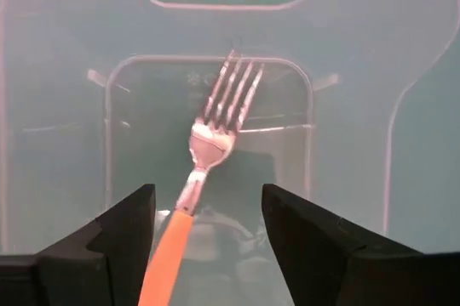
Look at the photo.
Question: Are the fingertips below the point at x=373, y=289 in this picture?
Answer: No.

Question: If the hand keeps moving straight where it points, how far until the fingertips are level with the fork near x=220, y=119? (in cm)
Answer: Around 5.9cm to go.

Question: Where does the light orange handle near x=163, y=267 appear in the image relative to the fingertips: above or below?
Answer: The light orange handle near x=163, y=267 appears below the fingertips in the image.

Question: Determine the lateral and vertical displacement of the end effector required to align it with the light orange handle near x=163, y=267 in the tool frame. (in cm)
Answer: Move the gripper 2.4cm left and 4.5cm down.

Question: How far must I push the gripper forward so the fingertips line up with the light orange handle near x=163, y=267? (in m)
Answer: 0.011m more.

